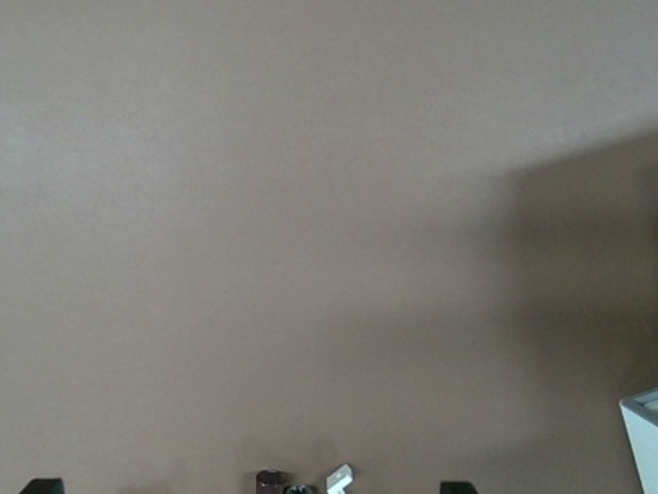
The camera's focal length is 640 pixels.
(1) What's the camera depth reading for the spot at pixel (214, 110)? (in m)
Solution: 0.565
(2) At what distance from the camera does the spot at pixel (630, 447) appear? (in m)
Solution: 0.628
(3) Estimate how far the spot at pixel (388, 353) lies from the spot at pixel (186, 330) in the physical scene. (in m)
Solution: 0.189
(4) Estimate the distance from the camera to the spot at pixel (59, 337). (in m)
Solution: 0.568
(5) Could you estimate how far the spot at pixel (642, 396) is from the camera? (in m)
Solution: 0.618
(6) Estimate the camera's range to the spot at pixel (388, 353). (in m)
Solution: 0.598
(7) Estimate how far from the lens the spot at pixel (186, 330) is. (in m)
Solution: 0.579
